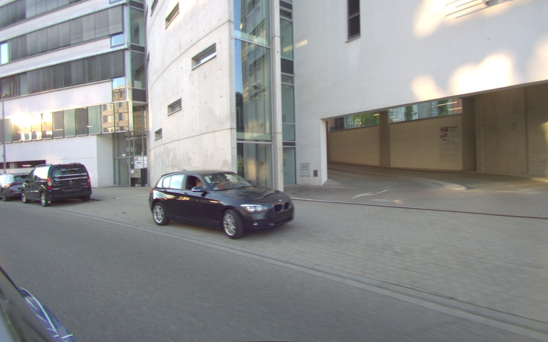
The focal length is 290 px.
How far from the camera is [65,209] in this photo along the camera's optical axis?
1137 cm

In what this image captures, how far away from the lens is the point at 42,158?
2406 cm

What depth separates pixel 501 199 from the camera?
333 inches

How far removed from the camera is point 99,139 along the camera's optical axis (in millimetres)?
22113

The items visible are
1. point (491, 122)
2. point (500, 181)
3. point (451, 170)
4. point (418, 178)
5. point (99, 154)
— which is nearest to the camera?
point (500, 181)

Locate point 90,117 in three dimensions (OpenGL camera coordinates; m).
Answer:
(-14.24, 4.05, -21.85)

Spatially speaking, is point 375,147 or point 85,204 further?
point 375,147

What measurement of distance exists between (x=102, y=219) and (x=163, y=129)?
26.7 ft

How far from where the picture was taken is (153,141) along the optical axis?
18244 millimetres

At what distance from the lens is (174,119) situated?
14.6 metres

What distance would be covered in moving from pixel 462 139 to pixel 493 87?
9803 millimetres

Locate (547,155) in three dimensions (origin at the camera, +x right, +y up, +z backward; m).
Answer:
(11.85, 0.65, -12.52)

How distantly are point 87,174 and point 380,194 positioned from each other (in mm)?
13004

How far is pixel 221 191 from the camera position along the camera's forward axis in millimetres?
7400

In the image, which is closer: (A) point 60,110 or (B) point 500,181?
(B) point 500,181

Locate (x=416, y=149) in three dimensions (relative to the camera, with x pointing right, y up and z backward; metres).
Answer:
(10.21, 1.53, -20.63)

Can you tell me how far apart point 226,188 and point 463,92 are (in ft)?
31.3

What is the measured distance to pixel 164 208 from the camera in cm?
735

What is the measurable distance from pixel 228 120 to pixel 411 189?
7.84m

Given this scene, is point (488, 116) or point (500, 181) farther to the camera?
point (488, 116)

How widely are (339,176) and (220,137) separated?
27.4 feet

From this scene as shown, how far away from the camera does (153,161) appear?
18.9 metres

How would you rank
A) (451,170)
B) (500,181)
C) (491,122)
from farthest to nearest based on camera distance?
1. (451,170)
2. (491,122)
3. (500,181)
